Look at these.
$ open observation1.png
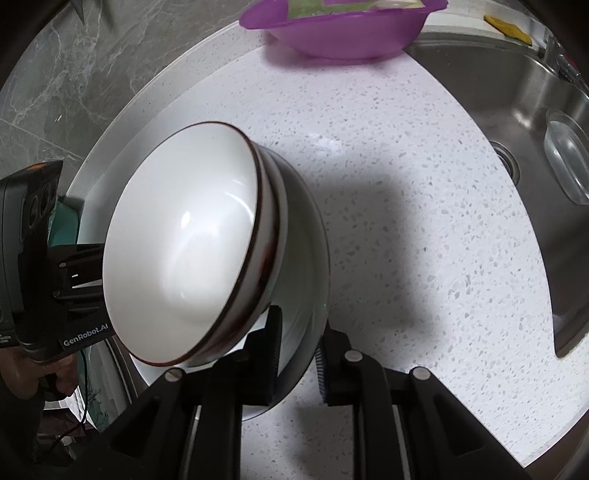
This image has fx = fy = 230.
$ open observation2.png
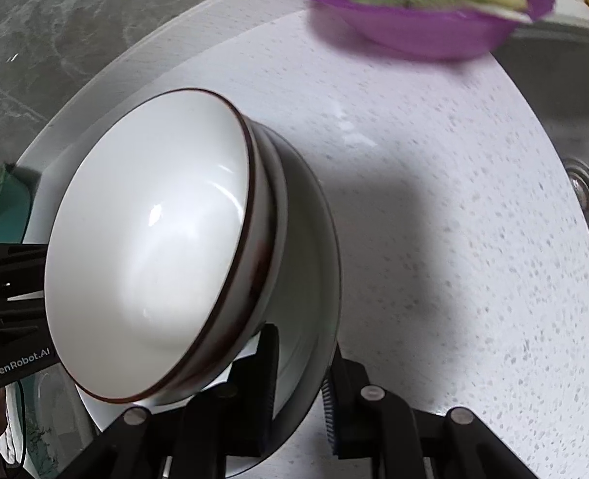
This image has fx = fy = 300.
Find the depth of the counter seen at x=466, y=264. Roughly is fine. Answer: around 6 inches
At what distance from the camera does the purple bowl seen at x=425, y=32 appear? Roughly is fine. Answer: around 6 inches
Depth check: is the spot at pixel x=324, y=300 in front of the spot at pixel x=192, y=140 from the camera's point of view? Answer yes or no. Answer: yes
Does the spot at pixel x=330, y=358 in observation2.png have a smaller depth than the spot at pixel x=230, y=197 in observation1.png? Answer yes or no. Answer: yes
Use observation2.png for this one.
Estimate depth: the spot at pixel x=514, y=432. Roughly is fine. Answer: around 5 inches
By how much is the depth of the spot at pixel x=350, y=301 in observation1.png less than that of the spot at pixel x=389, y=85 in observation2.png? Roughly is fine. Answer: 3 inches
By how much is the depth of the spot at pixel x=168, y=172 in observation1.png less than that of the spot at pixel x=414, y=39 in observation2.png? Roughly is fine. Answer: 2 inches
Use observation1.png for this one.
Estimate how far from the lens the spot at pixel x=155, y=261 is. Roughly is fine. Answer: around 6 inches
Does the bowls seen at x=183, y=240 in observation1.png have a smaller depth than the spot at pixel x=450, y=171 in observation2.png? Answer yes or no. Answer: yes
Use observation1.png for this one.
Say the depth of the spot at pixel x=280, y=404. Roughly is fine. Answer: around 6 inches
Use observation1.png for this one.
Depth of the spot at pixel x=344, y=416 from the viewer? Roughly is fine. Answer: around 5 inches
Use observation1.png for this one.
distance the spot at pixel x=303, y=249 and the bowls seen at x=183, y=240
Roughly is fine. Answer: around 4 inches
